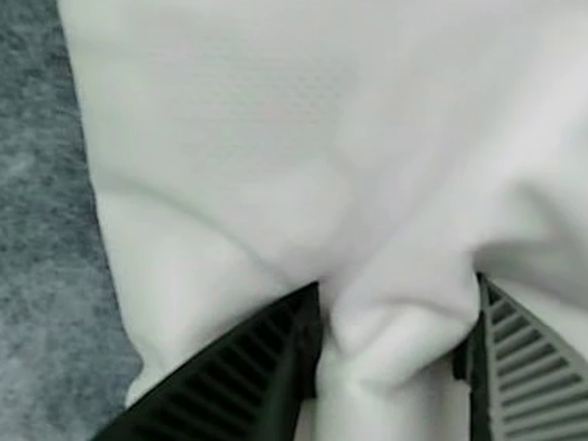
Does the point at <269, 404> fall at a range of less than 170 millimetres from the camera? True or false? True.
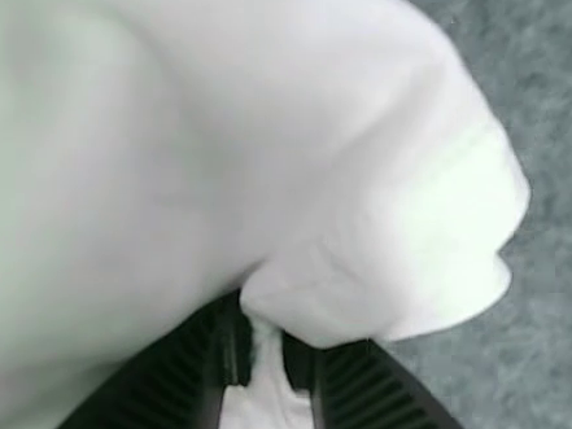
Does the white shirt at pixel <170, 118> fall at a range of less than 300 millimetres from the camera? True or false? True.
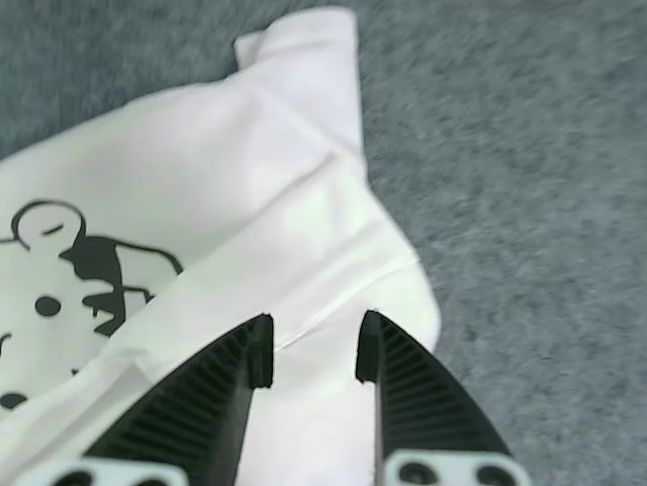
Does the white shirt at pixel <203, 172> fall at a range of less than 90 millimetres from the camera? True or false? False.
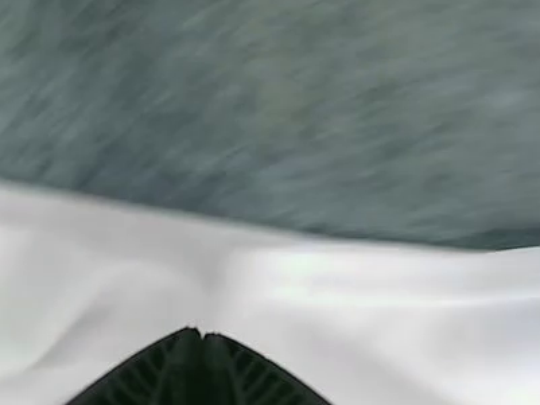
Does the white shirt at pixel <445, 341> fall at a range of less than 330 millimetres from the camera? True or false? True.
